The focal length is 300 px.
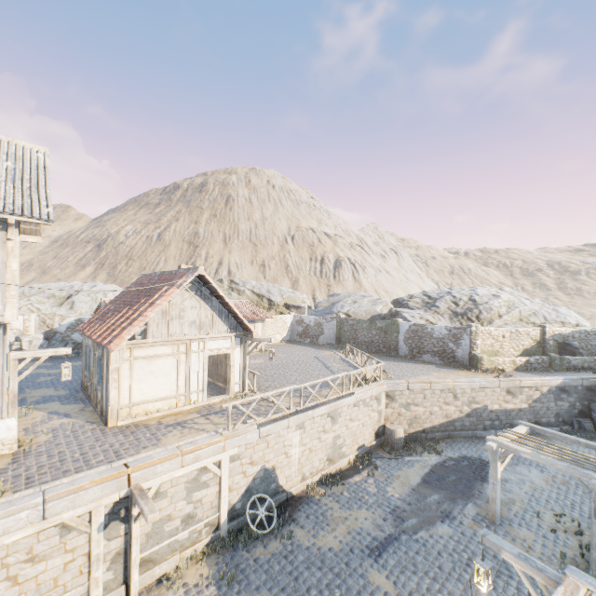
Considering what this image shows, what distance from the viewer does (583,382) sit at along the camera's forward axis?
19.2 meters

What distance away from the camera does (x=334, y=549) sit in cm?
969

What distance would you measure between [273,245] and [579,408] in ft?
191

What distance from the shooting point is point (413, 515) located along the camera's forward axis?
11320mm

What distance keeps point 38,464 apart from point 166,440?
10.9ft

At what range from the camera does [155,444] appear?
9.70 m

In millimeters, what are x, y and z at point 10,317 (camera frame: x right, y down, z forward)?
(-8473, 563, 8789)

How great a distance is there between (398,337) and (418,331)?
1860 mm

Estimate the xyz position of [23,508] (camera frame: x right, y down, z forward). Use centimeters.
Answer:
(-612, 471, 665)

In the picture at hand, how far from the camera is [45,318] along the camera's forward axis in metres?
23.4

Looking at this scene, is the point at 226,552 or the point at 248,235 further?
the point at 248,235

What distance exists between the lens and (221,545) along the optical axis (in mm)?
9734

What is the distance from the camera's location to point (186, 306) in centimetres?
1269

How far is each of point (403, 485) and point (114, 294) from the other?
103 feet

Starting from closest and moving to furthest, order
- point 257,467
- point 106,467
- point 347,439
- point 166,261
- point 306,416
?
point 106,467 → point 257,467 → point 306,416 → point 347,439 → point 166,261

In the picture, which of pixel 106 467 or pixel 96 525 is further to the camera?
pixel 106 467

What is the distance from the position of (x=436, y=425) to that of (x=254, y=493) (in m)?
11.9

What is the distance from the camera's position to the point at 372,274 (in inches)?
2562

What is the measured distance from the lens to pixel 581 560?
950 cm

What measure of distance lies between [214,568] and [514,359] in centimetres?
2218

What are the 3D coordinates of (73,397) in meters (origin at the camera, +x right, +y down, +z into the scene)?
(-10.54, 4.65, 13.97)

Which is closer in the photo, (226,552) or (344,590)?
(344,590)

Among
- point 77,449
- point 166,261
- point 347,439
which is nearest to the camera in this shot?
point 77,449
